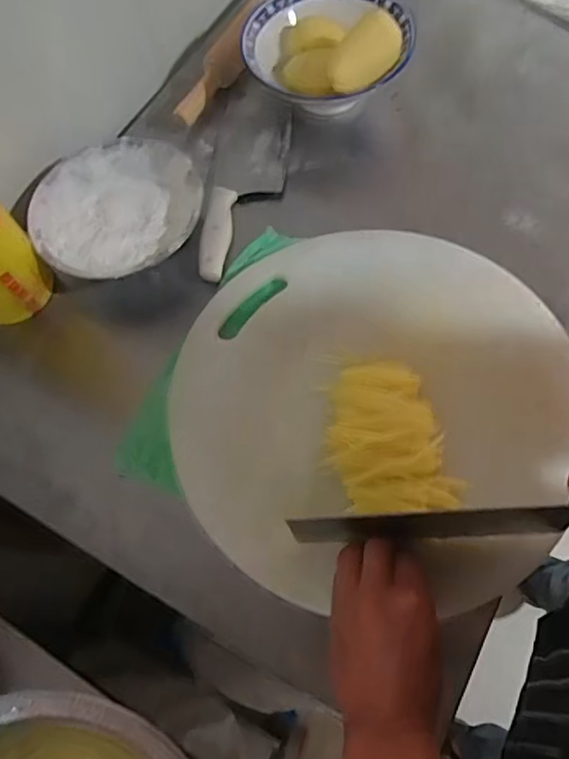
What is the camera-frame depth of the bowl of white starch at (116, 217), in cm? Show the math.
Opposite edges: (27, 208), (201, 208)
Actual size across the view ≈ 18.5 cm
Size in the image = 201 − 27 = 174 px
Focal length ≈ 560 px
Distance from the camera = focal length × actual size ÷ size in the image = 560 × 18.5 ÷ 174 = 59.5 cm
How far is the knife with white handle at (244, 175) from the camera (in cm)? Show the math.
Opposite edges: (252, 78), (217, 283)
Actual size across the view ≈ 23.4 cm
Size in the image = √((252 − 217)² + (283 − 78)²) = 208 px
Distance from the camera = focal length × actual size ÷ size in the image = 560 × 23.4 ÷ 208 = 63.0 cm
